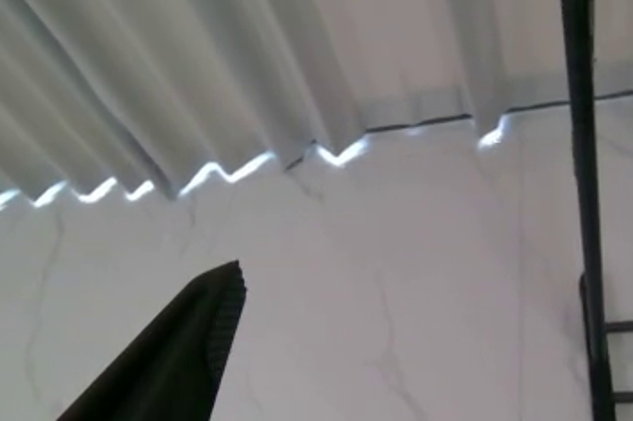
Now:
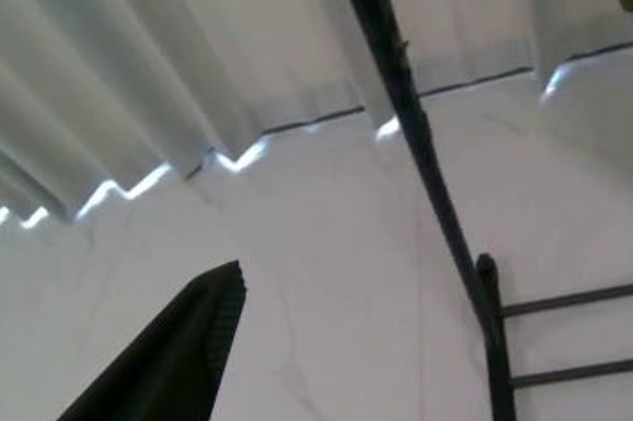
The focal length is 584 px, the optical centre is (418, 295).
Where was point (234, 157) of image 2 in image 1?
[336, 152]
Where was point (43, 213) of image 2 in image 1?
[149, 187]
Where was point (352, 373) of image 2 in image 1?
[450, 372]
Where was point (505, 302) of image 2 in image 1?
[608, 318]
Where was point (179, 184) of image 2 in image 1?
[280, 173]
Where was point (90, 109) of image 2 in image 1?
[209, 94]
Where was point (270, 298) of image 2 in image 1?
[366, 291]
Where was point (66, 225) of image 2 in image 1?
[170, 201]
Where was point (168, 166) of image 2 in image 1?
[271, 155]
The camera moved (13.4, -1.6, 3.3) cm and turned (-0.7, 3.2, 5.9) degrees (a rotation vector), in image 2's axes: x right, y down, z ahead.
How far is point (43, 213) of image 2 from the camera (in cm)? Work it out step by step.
Same point in image 1: (149, 187)
Lens distortion: small
Corrected for the turn = (149, 187) rotated by (0.7, -3.2, -5.9) degrees = (97, 207)
Disparity in x = 97 − 43 = 54 px
Pixels from centre = 97 − 418 = -321 px
Depth = (focal length × move right − pixels from centre × move ahead) / disparity = (584 × 13.4 − (-321) × 3.3) / 54 = (7825.6 − (-1059.3)) / 54 = 8884.9 / 54 = 164.5 cm
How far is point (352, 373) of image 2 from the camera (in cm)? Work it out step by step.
Same point in image 1: (450, 372)
Lens distortion: small
Corrected for the turn = (450, 372) rotated by (0.7, -3.2, -5.9) degrees = (425, 363)
Disparity in x = 425 − 352 = 73 px
Pixels from centre = 425 − 418 = 7 px
Depth = (focal length × move right − pixels from centre × move ahead) / disparity = (584 × 13.4 − 7 × 3.3) / 73 = (7825.6 − 23.1) / 73 = 7802.5 / 73 = 106.9 cm
